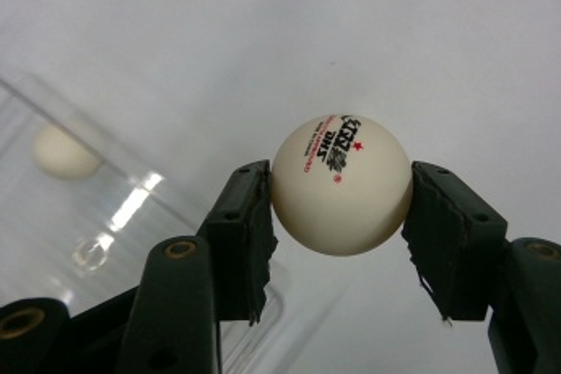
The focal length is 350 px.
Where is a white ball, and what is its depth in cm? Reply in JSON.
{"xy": [67, 160], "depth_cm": 21.8}
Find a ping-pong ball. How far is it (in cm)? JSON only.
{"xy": [342, 174], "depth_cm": 7.9}
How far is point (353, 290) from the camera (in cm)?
25.2
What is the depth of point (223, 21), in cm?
26.1
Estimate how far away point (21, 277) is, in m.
0.253
